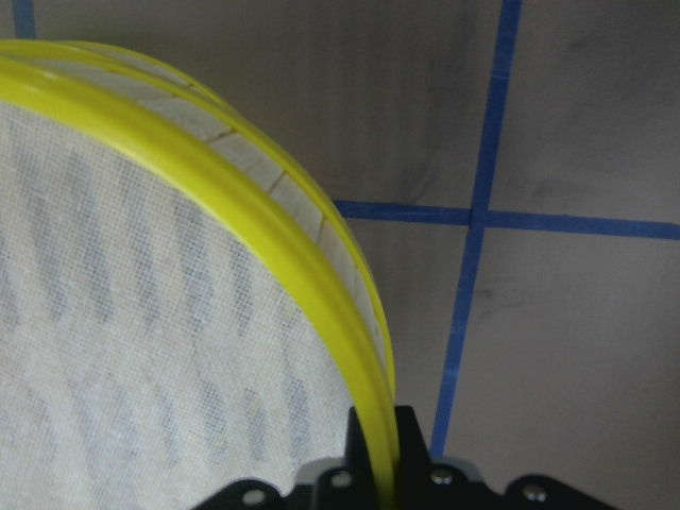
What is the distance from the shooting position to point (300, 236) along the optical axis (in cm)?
10.2

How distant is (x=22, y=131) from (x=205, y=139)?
0.058m

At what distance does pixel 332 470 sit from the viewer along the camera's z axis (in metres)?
0.117

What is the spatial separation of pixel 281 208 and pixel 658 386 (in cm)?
32.6

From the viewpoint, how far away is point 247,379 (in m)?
0.152

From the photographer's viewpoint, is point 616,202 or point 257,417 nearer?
point 257,417

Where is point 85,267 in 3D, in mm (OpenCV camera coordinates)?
(-74, 4, 138)

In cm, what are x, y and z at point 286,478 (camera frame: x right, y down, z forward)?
(-2.0, 7.6, 16.4)

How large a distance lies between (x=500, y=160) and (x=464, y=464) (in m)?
0.191

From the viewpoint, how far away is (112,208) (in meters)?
0.131

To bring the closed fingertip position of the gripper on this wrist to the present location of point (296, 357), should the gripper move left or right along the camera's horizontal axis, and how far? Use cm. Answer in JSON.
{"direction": "left", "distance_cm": 2.6}

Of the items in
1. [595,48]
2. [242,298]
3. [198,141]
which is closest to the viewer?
[198,141]

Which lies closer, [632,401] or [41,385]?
[41,385]

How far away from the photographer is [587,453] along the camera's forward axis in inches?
13.39

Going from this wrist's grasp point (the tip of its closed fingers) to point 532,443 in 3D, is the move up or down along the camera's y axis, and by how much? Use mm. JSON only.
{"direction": "down", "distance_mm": 72}

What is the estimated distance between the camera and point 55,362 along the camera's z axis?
150mm

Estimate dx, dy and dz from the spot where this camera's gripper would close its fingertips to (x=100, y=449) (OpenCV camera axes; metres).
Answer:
(-0.092, 0.005, 0.002)

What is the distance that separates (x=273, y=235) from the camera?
9.7 cm

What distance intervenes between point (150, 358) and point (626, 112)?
0.262 m

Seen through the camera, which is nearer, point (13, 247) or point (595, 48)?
point (13, 247)

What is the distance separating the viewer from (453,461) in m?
0.120

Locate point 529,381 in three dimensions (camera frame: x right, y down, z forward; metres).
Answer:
(0.119, 0.085, 0.319)

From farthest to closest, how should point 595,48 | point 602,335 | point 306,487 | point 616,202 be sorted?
point 602,335 > point 616,202 > point 595,48 > point 306,487

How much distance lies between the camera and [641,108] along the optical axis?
0.262 metres

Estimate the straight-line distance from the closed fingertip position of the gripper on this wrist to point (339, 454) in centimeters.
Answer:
1.4

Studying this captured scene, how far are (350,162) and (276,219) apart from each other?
0.575ft
